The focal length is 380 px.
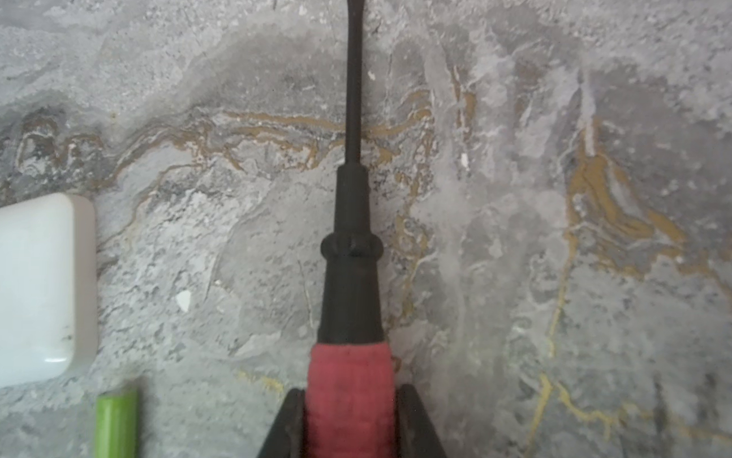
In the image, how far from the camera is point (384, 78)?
0.113m

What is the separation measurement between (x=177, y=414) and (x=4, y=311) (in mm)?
61

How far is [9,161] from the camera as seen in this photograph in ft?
0.439

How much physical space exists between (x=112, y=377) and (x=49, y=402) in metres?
0.024

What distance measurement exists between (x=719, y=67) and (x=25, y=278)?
203mm

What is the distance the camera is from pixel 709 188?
0.097 meters

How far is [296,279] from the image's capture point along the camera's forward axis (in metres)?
0.111

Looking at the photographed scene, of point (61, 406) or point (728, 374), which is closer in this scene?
point (728, 374)

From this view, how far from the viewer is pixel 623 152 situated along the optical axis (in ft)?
0.330

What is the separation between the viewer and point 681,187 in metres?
0.098

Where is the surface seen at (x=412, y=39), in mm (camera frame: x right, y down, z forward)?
(14, -55, 113)

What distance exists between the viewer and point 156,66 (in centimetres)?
12.7

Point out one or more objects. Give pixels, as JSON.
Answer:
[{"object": "screwdriver", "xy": [352, 210]}]

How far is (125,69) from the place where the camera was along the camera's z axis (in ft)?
0.423

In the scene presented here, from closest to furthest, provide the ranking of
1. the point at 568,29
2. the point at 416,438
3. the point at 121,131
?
the point at 416,438 < the point at 568,29 < the point at 121,131

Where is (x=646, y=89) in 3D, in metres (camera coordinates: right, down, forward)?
(0.074, -0.035, 0.101)

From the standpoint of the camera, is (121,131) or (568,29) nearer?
(568,29)
